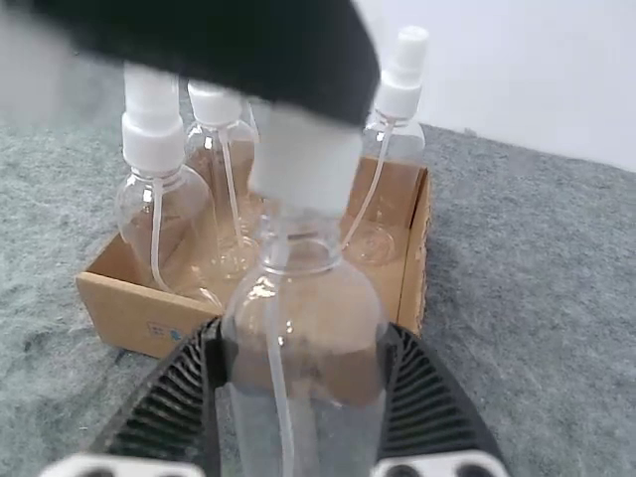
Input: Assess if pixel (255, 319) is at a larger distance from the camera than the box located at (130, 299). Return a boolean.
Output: false
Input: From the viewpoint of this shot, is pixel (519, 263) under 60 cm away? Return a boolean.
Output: true
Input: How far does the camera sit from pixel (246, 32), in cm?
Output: 6.8
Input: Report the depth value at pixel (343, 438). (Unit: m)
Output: 0.123
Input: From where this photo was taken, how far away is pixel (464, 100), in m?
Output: 0.482
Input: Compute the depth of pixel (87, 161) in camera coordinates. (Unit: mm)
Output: 432
